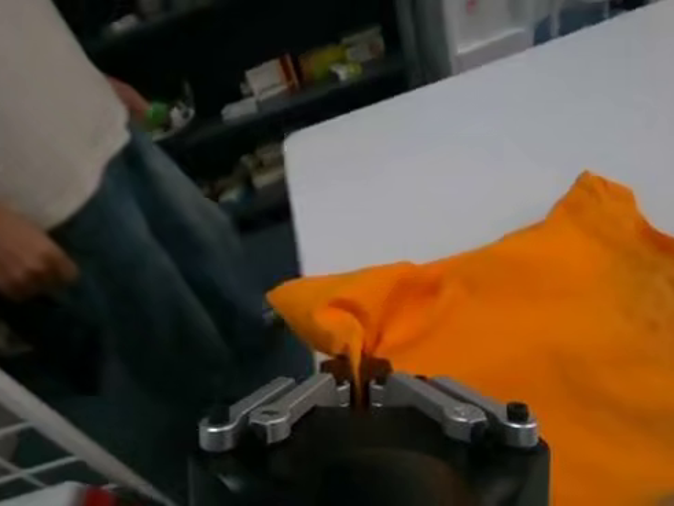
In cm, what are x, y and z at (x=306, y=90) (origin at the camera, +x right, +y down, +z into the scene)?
(-11.1, -58.9, 163.9)

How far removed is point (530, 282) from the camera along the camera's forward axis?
0.294 metres

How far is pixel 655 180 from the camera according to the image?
347mm

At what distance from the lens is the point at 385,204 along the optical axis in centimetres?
42.5

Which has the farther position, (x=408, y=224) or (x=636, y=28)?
(x=636, y=28)

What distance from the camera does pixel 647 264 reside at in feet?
0.947

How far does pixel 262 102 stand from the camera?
1655 mm

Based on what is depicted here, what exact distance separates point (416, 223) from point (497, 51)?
137.3 cm

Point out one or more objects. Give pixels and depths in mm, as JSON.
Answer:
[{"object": "shirt", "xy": [575, 332], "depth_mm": 273}]

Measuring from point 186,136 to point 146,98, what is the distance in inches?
10.51

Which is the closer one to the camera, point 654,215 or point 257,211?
point 654,215

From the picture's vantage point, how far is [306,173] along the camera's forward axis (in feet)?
1.669

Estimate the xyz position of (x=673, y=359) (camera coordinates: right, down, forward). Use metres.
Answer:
(0.193, 0.061, 0.257)

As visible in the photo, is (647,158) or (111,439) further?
(111,439)

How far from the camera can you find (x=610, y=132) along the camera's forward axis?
40.5cm

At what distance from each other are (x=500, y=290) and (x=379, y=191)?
183 mm

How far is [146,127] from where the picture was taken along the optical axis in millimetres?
1559

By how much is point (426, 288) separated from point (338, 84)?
1421 mm
